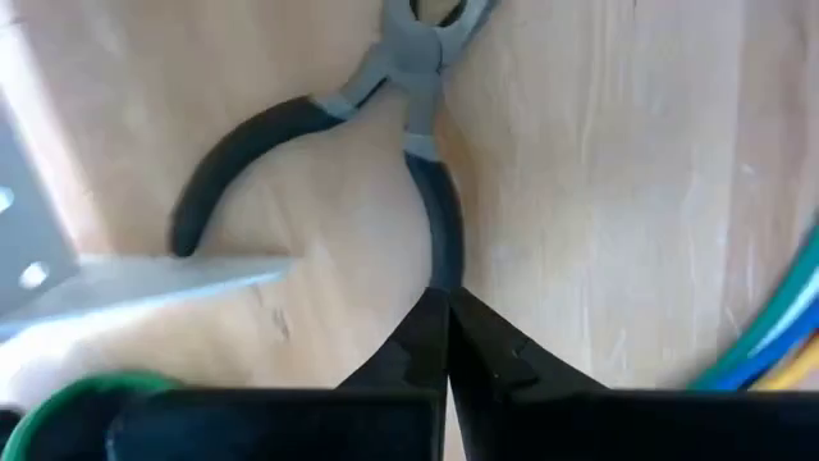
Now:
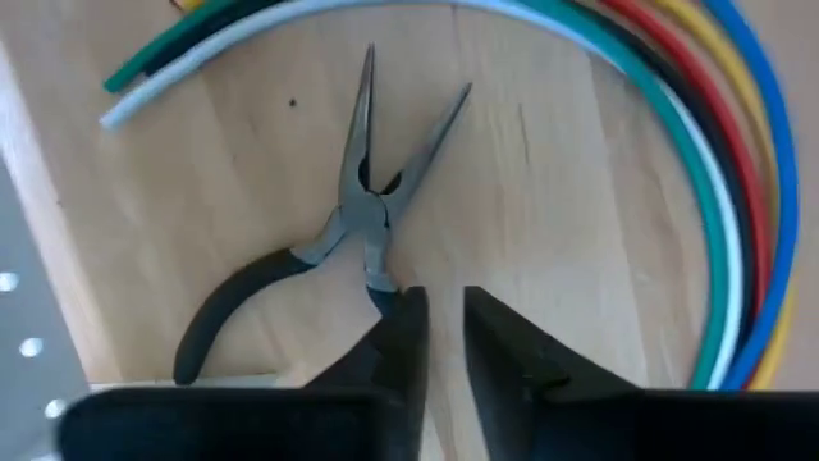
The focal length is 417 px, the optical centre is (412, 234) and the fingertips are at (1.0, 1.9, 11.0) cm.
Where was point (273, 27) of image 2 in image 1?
out of view
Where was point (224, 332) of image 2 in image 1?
[227, 198]
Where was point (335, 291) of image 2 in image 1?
[366, 151]
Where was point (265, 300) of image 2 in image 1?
[277, 159]
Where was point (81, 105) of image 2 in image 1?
out of view
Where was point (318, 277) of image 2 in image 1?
[345, 132]
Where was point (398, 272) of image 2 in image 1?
[446, 136]
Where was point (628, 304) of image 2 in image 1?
[722, 203]
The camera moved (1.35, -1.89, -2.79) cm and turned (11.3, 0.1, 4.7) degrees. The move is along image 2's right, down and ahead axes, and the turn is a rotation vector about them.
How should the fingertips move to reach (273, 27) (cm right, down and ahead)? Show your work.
Match in image 1: out of view, so can't triangulate
Depth ~ 14.1 cm
Right of the camera = (x - centre x) * depth / focal length = (273 - 412) * 14.1 / 417 = -4.7 cm
Down from the camera = (y - centre y) * depth / focal length = (27 - 234) * 14.1 / 417 = -7.0 cm
From the fingertips = (right, down, depth) - fingertips = (-4.7, -7.0, 14.1) - (1.0, 1.9, 11.0) = (-5.7, -8.9, 3.1) cm
Between the fingers? no
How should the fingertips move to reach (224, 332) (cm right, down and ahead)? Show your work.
Match in image 1: (227, 198)
Lens distortion: small
Corrected for the turn = (227, 198) rotated by (-11.3, -0.1, -4.7) degrees = (226, 296)
Disparity in y = 296 - 332 = -36 px
Pixels from centre = 296 - 234 = 62 px
Depth = (focal length * move down - pixels from centre * move ahead) / disparity = (417 * (-1.89) - 62 * (-2.79)) / (-36) = (-788.13 - (-172.98)) / (-36) = -615.15 / (-36) = 17.1 cm
Right of the camera = (x - centre x) * depth / focal length = (224 - 412) * 17.1 / 417 = -7.7 cm
Down from the camera = (y - centre y) * depth / focal length = (332 - 234) * 17.1 / 417 = 4.0 cm
From the fingertips = (right, down, depth) - fingertips = (-7.7, 4.0, 17.1) - (1.0, 1.9, 11.0) = (-8.7, 2.1, 6.1) cm
Between the fingers? no
